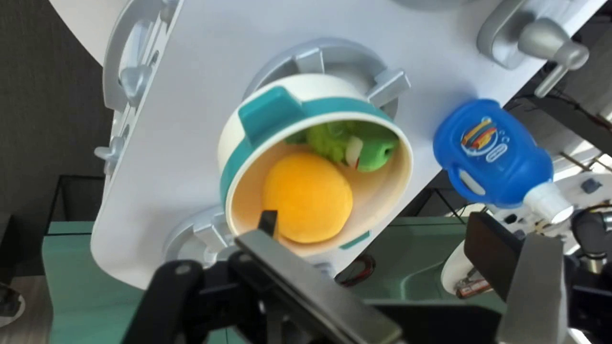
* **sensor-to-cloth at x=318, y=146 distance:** Cloth not found
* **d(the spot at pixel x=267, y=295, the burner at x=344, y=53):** 191 millimetres
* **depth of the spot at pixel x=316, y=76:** 217 millimetres
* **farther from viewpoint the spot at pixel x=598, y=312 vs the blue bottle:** The blue bottle
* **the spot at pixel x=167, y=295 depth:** 90 millimetres
